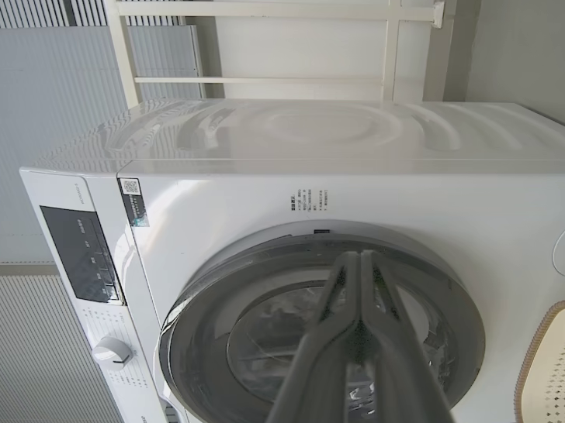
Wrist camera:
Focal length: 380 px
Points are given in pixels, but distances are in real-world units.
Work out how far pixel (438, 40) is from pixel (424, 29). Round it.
7 centimetres
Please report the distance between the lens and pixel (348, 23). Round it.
100 centimetres
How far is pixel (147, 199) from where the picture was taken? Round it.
44 centimetres
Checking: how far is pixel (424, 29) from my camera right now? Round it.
98 centimetres
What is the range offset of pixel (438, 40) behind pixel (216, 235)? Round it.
49 centimetres
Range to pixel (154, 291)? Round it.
49 centimetres
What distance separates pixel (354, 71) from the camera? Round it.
105 centimetres
